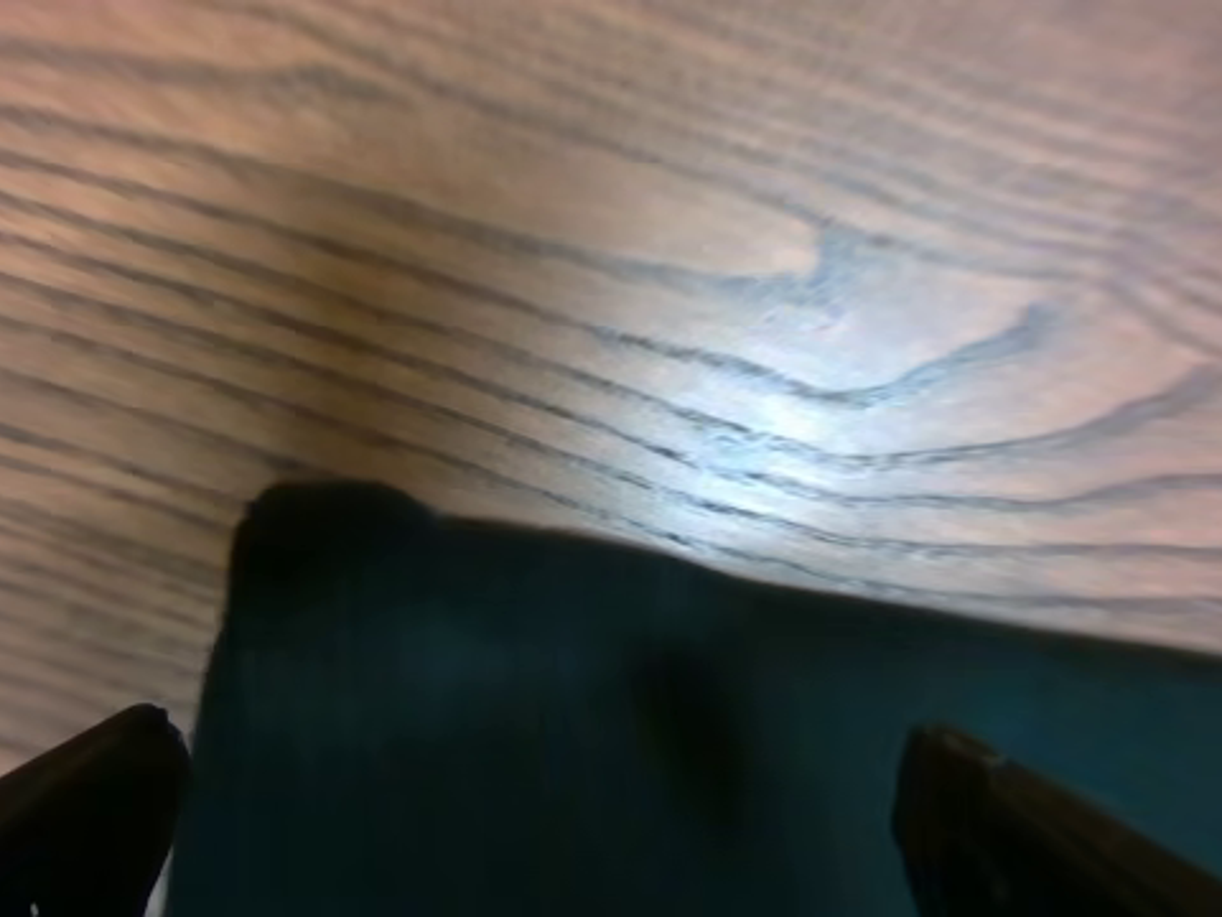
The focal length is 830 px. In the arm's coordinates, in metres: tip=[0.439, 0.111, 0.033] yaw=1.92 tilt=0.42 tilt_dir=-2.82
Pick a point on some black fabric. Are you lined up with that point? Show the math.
Black fabric: at (543, 724)
Where the gripper would land: (534, 657)
Offset right in the image: about 0.001 m
Offset up in the image: about -0.011 m
Image right, in the arm's axes = (cos(yaw), sin(yaw)) = (cos(1.92), sin(1.92)) = (-0.342, 0.940)
Image up, in the arm's axes = (-sin(yaw), cos(yaw)) = (-0.940, -0.342)
Move = offset right * image right + offset up * image up = 0.001 * (-0.342, 0.940) + (-0.011) * (-0.940, -0.342) = (0.010, 0.005) m
Goal = tip + move = (0.439, 0.111) + (0.010, 0.005) = (0.449, 0.116) m
Length of the move = sqrt(0.010^2 + 0.005^2) = 0.011 m
Lined up (within 0.02 m)? 0.011 < 0.02, so yes
